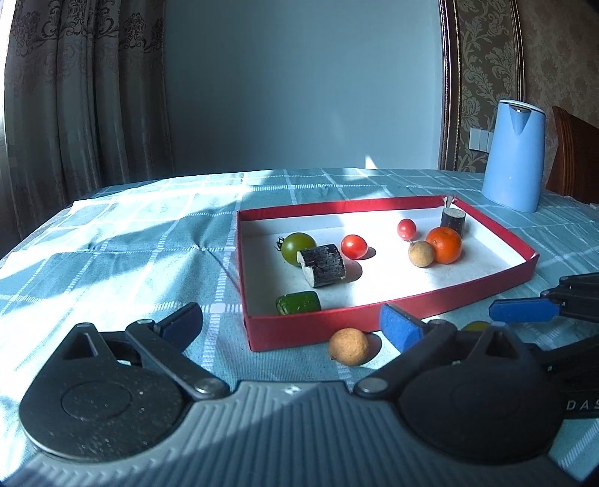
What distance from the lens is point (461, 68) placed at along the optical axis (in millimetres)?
778

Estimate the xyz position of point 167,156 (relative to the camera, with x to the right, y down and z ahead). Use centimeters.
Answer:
(-59.7, -39.2, 121.1)

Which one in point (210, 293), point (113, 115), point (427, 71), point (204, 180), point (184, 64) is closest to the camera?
point (210, 293)

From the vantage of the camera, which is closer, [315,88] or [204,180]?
[204,180]

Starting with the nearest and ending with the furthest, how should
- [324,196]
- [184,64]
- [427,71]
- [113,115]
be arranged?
[324,196], [113,115], [427,71], [184,64]

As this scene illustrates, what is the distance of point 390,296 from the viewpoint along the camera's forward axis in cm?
23.1

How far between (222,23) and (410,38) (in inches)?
31.77

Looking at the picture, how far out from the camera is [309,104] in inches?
41.54

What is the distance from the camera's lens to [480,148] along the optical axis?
899 millimetres

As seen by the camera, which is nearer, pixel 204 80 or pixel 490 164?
pixel 490 164

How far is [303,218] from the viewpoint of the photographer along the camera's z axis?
34.5 cm

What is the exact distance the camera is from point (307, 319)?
17.1 cm

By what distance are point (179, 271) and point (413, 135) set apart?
3.543ft

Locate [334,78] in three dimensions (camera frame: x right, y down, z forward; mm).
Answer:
(175, -643, 990)

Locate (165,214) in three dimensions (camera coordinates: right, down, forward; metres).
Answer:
(-0.199, -0.037, 0.409)

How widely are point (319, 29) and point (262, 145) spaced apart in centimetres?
57.2

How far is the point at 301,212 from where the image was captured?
13.48 inches

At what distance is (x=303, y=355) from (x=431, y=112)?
3.724 ft

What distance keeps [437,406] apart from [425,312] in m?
0.167

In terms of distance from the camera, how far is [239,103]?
1.091 metres

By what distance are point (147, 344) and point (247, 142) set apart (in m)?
1.183

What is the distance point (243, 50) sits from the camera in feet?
3.239

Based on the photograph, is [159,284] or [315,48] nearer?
[159,284]
